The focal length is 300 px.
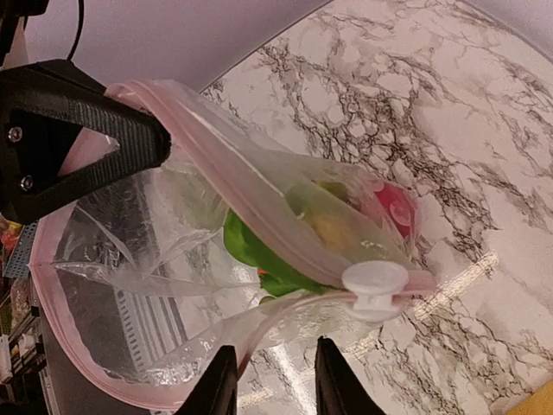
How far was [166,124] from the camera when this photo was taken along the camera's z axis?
0.280 feet

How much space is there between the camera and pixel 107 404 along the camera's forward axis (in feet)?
1.36

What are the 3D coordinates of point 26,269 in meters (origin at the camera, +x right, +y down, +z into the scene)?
(-0.746, 0.197, 0.687)

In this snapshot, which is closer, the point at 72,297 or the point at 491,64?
the point at 72,297

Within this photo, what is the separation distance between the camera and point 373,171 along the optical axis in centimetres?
36.0

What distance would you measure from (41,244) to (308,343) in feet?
0.97

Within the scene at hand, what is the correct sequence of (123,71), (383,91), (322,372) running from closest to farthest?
(322,372), (383,91), (123,71)

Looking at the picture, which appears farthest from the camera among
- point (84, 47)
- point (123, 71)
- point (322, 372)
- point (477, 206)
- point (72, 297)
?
point (123, 71)

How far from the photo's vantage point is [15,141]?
0.277 ft

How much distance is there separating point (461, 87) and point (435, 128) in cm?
8.4

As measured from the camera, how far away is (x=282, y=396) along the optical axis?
1.026ft

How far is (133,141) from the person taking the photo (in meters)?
0.09

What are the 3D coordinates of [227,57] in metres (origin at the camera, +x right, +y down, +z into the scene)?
(-0.092, -0.325, 0.599)

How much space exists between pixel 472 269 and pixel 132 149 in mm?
335

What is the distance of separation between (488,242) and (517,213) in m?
0.05

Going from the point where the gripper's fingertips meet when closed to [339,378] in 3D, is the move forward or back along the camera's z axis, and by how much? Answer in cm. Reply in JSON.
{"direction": "back", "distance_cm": 2.4}

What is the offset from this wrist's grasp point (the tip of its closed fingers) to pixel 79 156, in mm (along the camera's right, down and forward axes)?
(-80, -72, 11)

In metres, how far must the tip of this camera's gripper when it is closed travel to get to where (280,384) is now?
0.28

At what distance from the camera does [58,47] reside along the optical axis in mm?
404

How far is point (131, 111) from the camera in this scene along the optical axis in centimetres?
9.1

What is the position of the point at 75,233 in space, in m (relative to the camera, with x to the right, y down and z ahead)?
(-0.106, 0.016, 0.138)

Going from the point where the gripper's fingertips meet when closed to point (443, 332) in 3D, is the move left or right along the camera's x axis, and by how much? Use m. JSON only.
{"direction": "right", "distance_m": 0.187}

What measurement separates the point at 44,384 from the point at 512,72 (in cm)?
117.8

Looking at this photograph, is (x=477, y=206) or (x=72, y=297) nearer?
(x=72, y=297)

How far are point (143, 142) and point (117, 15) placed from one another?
52.1 centimetres

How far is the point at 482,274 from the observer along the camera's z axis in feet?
0.86

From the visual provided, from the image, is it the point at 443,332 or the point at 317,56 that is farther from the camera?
the point at 317,56
